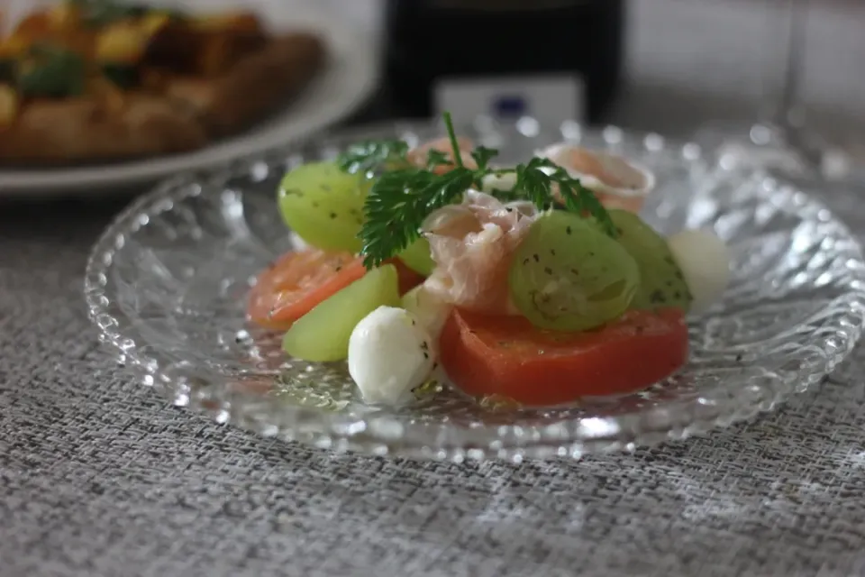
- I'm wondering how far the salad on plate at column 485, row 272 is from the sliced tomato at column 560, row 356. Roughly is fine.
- 3 centimeters
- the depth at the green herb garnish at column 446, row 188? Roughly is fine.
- 38 centimeters
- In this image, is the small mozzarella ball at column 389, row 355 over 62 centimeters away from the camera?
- no
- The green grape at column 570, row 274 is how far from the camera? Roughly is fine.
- 37 centimeters
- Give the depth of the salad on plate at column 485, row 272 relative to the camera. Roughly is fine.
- 37 centimeters
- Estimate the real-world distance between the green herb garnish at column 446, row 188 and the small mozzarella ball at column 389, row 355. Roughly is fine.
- 5 centimeters
